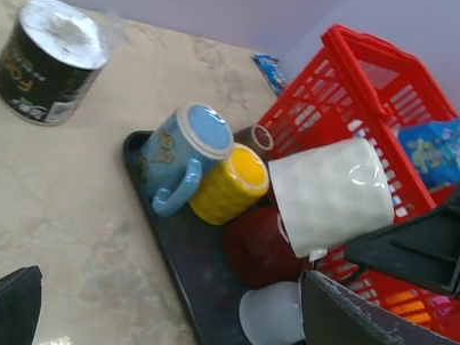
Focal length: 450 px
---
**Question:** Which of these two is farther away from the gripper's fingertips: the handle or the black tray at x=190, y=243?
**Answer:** black tray

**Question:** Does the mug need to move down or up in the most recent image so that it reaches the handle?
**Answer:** down

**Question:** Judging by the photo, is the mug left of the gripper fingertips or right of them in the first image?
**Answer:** right

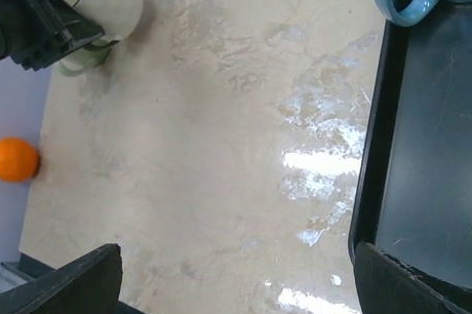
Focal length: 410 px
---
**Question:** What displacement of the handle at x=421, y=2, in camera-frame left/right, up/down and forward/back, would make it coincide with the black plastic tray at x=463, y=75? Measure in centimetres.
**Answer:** right 3.2, down 5.9 and back 0.1

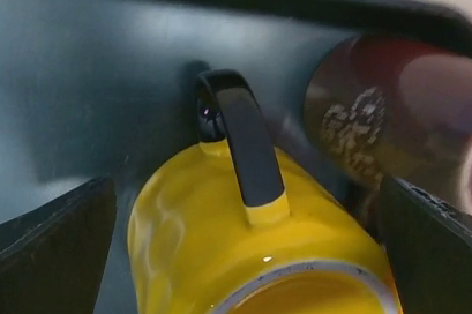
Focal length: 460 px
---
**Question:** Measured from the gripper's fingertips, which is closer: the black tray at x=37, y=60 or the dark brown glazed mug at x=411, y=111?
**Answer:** dark brown glazed mug

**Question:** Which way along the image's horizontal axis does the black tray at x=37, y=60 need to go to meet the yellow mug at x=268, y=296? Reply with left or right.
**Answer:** right

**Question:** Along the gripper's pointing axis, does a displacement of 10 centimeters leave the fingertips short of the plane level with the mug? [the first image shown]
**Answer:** Yes.

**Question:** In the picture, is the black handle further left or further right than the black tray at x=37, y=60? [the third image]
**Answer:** right

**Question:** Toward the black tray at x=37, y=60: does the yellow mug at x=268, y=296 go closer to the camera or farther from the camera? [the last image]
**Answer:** farther

